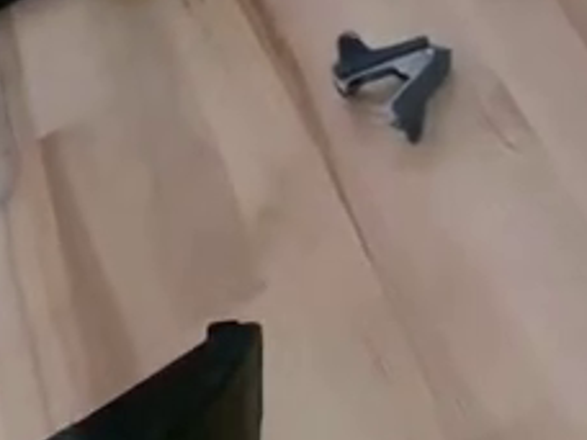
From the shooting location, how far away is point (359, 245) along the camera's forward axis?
37.6 cm

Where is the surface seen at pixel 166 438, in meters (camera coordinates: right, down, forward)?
(-0.011, 0.019, 0.074)

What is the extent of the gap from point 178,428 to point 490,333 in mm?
276

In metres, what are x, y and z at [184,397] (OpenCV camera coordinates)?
(-0.010, 0.017, 0.083)

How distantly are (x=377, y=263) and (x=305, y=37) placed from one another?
0.143 meters

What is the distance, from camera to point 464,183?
371 mm

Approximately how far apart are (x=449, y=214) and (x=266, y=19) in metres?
0.166

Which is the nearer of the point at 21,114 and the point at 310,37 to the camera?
the point at 310,37

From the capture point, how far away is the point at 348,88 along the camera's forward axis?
0.405 meters

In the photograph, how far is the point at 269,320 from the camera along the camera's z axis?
1.231 ft

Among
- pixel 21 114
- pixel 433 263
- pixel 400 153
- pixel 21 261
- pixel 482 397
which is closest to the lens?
pixel 482 397

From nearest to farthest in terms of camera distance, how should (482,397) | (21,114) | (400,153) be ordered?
1. (482,397)
2. (400,153)
3. (21,114)

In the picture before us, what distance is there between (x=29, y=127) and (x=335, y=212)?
0.652 ft

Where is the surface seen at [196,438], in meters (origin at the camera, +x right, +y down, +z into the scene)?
(-0.009, 0.021, 0.080)

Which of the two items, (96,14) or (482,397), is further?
(96,14)

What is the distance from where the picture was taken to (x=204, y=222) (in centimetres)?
41.2

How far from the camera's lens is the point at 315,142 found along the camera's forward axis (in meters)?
0.411

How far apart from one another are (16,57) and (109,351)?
0.213 meters

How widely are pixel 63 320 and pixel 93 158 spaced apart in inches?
3.62

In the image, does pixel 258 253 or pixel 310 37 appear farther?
pixel 310 37

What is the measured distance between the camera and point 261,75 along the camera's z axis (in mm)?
443

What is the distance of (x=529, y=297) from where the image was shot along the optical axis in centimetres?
33.6

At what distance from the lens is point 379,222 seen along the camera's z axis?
14.86 inches
